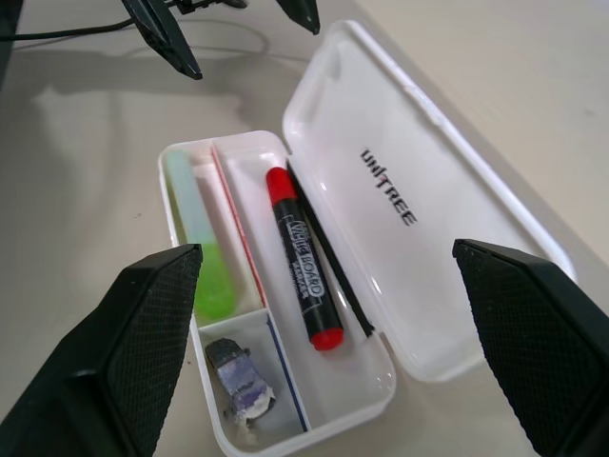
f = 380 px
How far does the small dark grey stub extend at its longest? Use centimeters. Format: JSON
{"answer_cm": 4}

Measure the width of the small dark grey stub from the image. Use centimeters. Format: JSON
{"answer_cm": 2}

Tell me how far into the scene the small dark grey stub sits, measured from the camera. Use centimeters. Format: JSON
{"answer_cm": 17}

